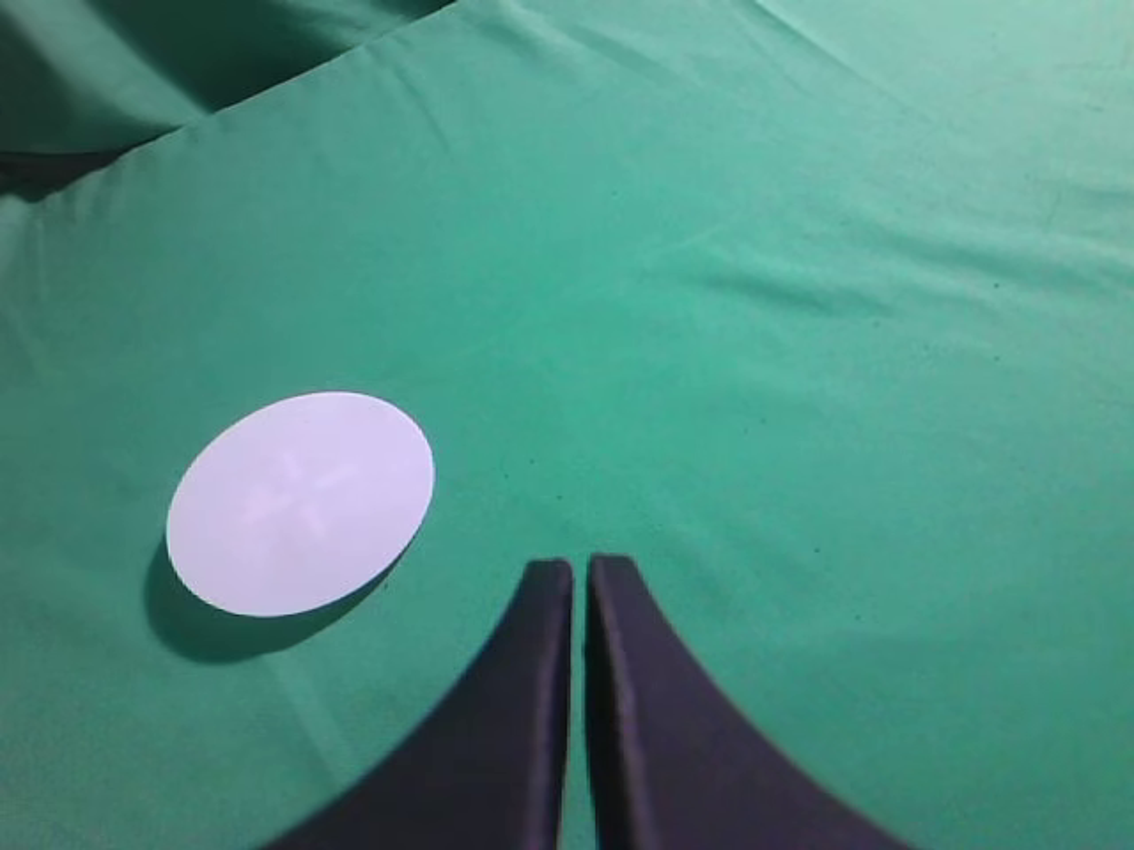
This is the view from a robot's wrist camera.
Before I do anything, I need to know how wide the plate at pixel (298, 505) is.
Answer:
11.7 cm
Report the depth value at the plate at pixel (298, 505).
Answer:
38.7 cm
